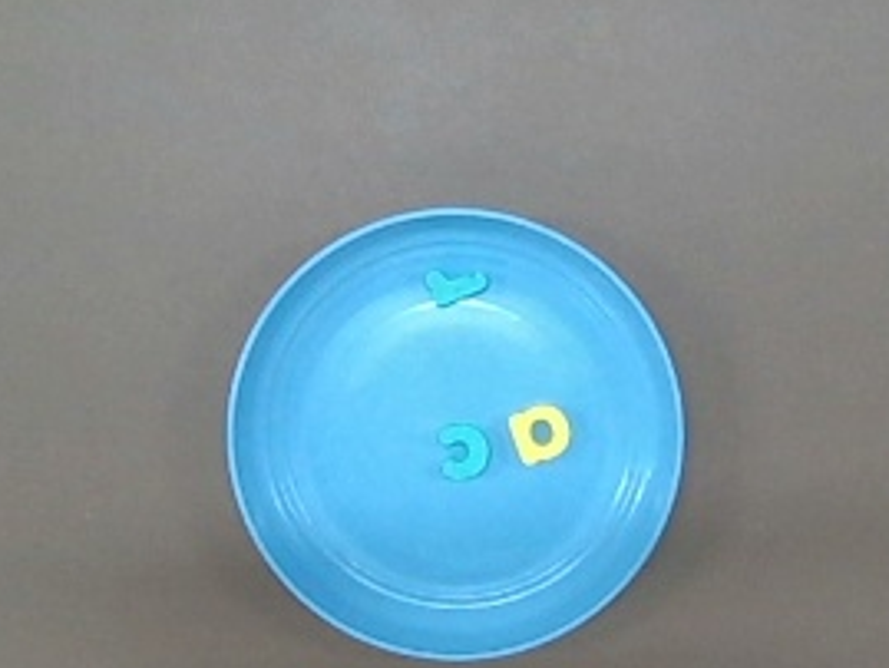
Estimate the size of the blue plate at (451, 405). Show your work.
True size ≈ 19.7 cm
Edge pixels: (296, 594), (614, 276)
Size in the image = sqrt((614 - 296)^2 + (594 - 276)^2) = 450 px
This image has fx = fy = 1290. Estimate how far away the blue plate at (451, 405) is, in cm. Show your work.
Depth = focal length * true size / size in the image = 1290 * 19.7 / 450 = 56.5 cm
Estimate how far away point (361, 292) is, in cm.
55.9
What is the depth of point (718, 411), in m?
0.58
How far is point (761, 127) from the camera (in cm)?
55.9
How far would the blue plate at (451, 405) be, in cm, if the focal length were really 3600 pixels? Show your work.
Depth = focal length * true size / size in the image = 3600 * 19.7 / 450 = 157.6 cm
